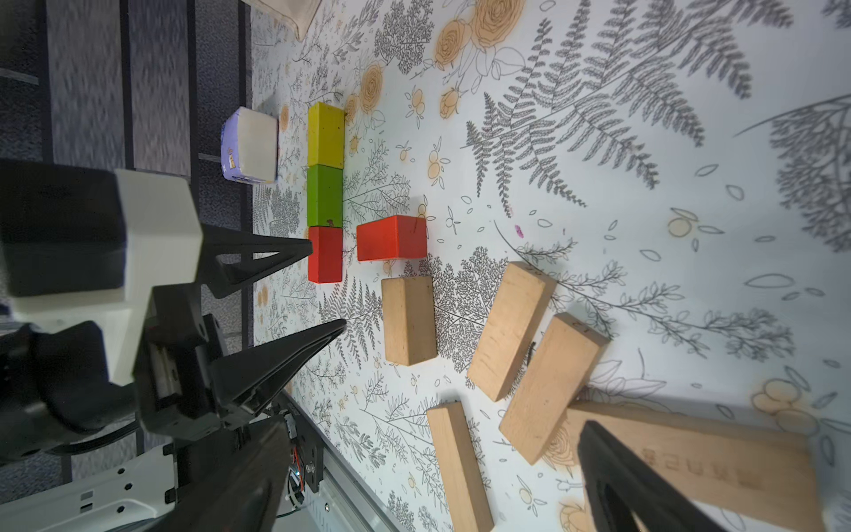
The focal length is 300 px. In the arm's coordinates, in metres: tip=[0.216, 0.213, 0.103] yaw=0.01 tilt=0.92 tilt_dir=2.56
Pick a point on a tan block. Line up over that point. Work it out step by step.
Tan block: pixel (527, 287)
Spot straight below the gripper: (550, 376)
Offset right in the picture ≈ -0.013 m
Offset up in the picture ≈ 0.041 m
Picture right, in the arm's axes = (cos(yaw), sin(yaw)) = (cos(0.01), sin(0.01)) = (1.000, 0.010)
Picture up, in the arm's axes = (-sin(yaw), cos(yaw)) = (-0.010, 1.000)
Move = offset right × picture right + offset up × picture up = -0.013 × (1.000, 0.010) + 0.041 × (-0.010, 1.000) = (-0.013, 0.041) m
Target = tip + move = (0.216, 0.213) + (-0.013, 0.041) = (0.203, 0.254) m
Length of the move = √((-0.013)² + 0.041²) = 0.043 m
Lined up already (within 0.02 m)? 0.043 ≥ 0.02, so no
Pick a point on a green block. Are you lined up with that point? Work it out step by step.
Green block: pixel (323, 176)
Spot straight below the gripper: (550, 376)
Offset right in the picture ≈ -0.245 m
Offset up in the picture ≈ 0.140 m
Picture right, in the arm's axes = (cos(yaw), sin(yaw)) = (cos(0.01), sin(0.01)) = (1.000, 0.010)
Picture up, in the arm's axes = (-sin(yaw), cos(yaw)) = (-0.010, 1.000)
Move = offset right × picture right + offset up × picture up = -0.245 × (1.000, 0.010) + 0.140 × (-0.010, 1.000) = (-0.246, 0.138) m
Target = tip + move = (0.216, 0.213) + (-0.246, 0.138) = (-0.030, 0.351) m
Length of the move = √((-0.246)² + 0.138²) = 0.282 m
Lined up (within 0.02 m)? 0.282 ≥ 0.02, so no
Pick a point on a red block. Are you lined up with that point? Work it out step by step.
Red block: pixel (391, 237)
Spot straight below the gripper: (550, 376)
Offset right in the picture ≈ -0.113 m
Offset up in the picture ≈ 0.071 m
Picture right, in the arm's axes = (cos(yaw), sin(yaw)) = (cos(0.01), sin(0.01)) = (1.000, 0.010)
Picture up, in the arm's axes = (-sin(yaw), cos(yaw)) = (-0.010, 1.000)
Move = offset right × picture right + offset up × picture up = -0.113 × (1.000, 0.010) + 0.071 × (-0.010, 1.000) = (-0.114, 0.070) m
Target = tip + move = (0.216, 0.213) + (-0.114, 0.070) = (0.102, 0.283) m
Length of the move = √((-0.114)² + 0.070²) = 0.134 m
Lined up (within 0.02 m)? 0.134 ≥ 0.02, so no
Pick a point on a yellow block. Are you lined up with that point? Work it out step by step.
Yellow block: pixel (326, 119)
Spot straight below the gripper: (550, 376)
Offset right in the picture ≈ -0.238 m
Offset up in the picture ≈ 0.195 m
Picture right, in the arm's axes = (cos(yaw), sin(yaw)) = (cos(0.01), sin(0.01)) = (1.000, 0.010)
Picture up, in the arm's axes = (-sin(yaw), cos(yaw)) = (-0.010, 1.000)
Move = offset right × picture right + offset up × picture up = -0.238 × (1.000, 0.010) + 0.195 × (-0.010, 1.000) = (-0.240, 0.193) m
Target = tip + move = (0.216, 0.213) + (-0.240, 0.193) = (-0.024, 0.406) m
Length of the move = √((-0.240)² + 0.193²) = 0.308 m
Lined up (within 0.02 m)? 0.308 ≥ 0.02, so no
